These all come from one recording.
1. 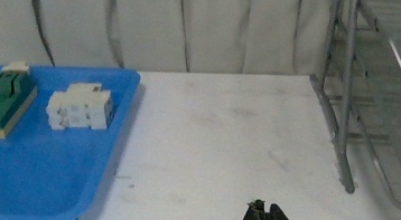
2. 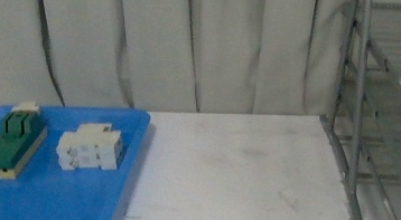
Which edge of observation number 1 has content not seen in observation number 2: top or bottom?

bottom

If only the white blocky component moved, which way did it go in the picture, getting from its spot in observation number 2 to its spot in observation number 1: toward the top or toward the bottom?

toward the top

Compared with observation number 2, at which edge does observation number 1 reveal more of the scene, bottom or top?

bottom

